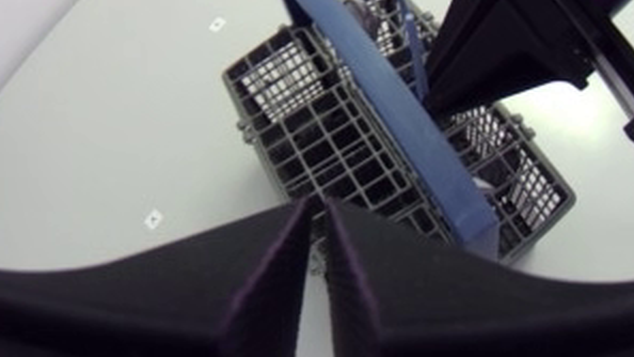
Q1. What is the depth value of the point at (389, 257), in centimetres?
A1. It's 7.2 centimetres away.

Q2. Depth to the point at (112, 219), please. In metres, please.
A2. 0.474 metres.

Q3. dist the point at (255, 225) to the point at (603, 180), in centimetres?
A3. About 37.1 centimetres, straight-line.

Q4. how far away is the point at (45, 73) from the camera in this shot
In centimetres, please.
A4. Looks like 58.5 centimetres.

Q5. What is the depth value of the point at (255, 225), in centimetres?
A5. The depth is 8.9 centimetres.

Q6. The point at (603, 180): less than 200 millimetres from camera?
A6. Nope

